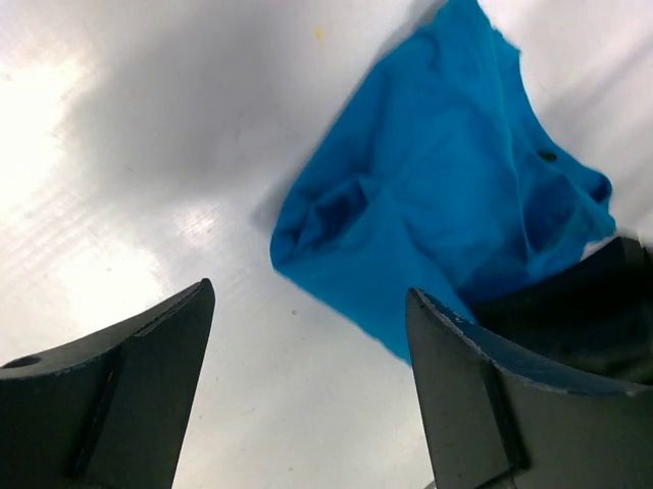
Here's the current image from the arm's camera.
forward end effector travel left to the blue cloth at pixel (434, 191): 99 mm
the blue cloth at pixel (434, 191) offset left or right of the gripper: Right by 70 mm
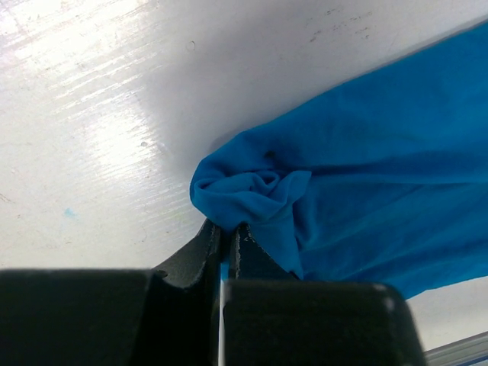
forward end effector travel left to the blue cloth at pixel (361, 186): 27 mm
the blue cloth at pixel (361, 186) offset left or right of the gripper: Right by 73 mm
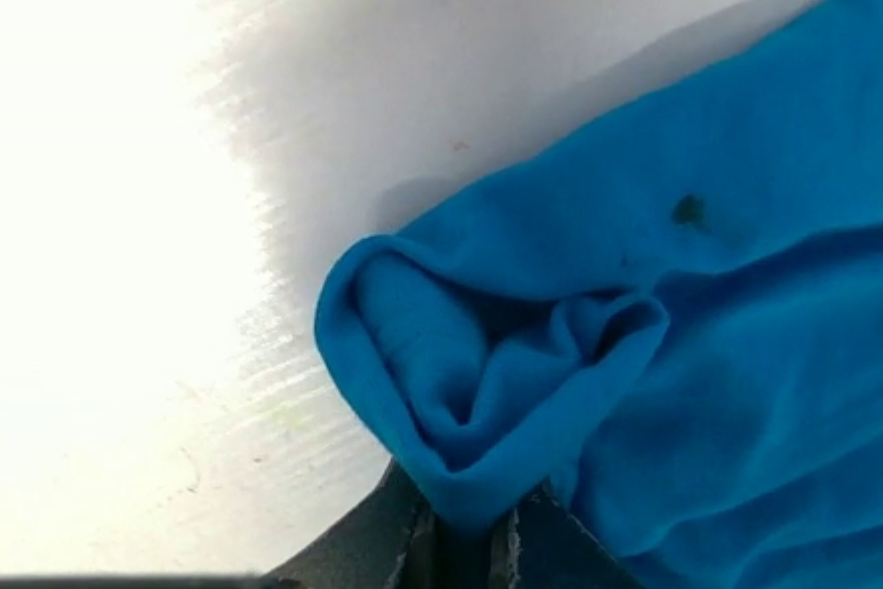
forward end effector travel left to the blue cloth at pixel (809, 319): 17 mm
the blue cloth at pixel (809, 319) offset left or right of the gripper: Right by 61 mm
